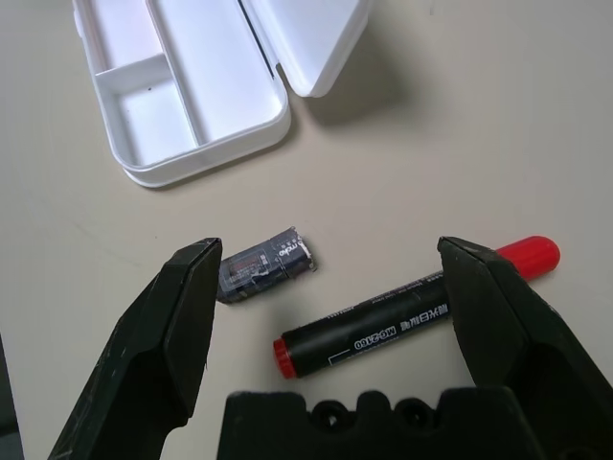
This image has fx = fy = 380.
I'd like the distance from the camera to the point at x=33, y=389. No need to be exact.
Maybe 0.16 metres.
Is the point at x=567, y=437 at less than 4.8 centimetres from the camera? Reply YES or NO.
NO
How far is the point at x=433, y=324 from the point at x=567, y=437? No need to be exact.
Roughly 0.10 metres in a straight line.
